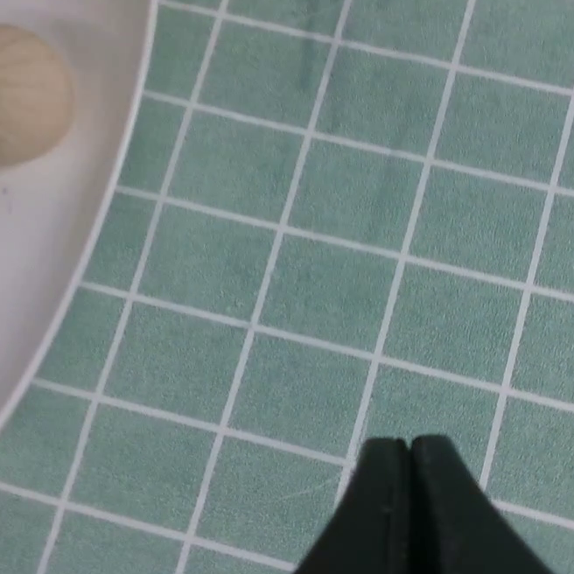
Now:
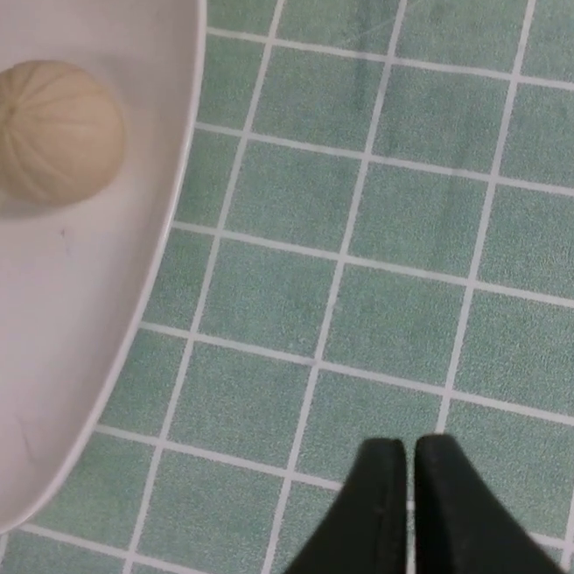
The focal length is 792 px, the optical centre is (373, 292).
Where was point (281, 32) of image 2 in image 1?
[232, 8]
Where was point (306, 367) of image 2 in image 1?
[242, 329]
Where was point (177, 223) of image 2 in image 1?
[120, 187]
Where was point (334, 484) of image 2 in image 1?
[265, 440]
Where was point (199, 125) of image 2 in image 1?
[147, 93]
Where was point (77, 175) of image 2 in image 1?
[24, 132]
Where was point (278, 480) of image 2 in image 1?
[211, 435]
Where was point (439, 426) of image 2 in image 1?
[366, 389]
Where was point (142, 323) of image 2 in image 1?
[81, 282]
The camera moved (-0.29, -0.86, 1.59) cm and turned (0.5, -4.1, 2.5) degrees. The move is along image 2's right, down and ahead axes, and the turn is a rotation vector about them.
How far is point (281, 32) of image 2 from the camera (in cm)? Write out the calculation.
In image 1: (232, 8)
Lens distortion: small
Without the rotation = (232, 8) rotated by (-0.5, 4.1, -2.5) degrees = (278, 24)
Disparity in y = 24 − 32 = -8 px, too small to triangulate
Estimated depth ≈ 32.1 cm
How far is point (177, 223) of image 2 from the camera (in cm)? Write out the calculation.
In image 1: (120, 187)
Lens distortion: small
Without the rotation = (120, 187) rotated by (-0.5, 4.1, -2.5) degrees = (177, 206)
Disparity in y = 206 − 223 = -17 px
Pixels from centre = 206 − 292 = -86 px
Depth = (focal length × move down − pixels from centre × move ahead) / disparity = (792 × (-0.86) − (-86) × 1.59) / (-17) = (-681.12 − (-136.74)) / (-17) = -544.38 / (-17) = 32.0 cm
